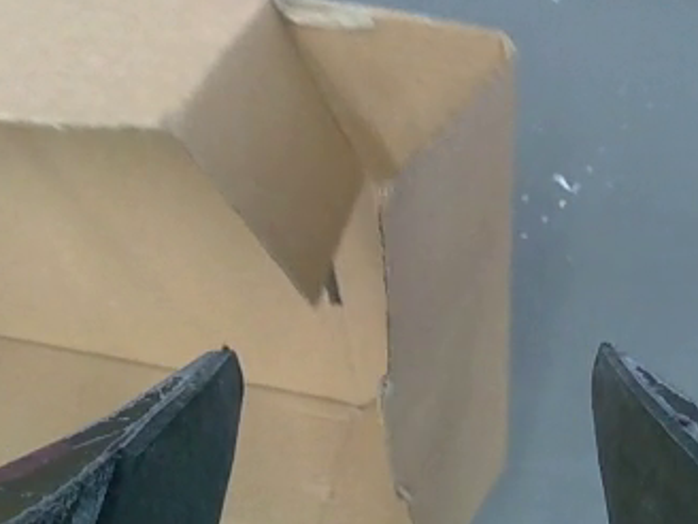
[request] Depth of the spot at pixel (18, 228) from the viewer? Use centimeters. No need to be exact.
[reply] The camera is 33 cm from the spot at pixel (18, 228).
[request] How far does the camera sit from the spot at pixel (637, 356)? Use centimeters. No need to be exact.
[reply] Approximately 36 cm.
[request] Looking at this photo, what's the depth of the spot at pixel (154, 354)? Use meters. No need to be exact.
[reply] 0.38 m from the camera.
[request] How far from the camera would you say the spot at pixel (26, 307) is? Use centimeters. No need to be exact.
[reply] Somewhere near 38 cm.
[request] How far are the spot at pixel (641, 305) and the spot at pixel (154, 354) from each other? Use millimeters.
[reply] That's roughly 221 mm.
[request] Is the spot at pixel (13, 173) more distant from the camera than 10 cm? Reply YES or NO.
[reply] YES
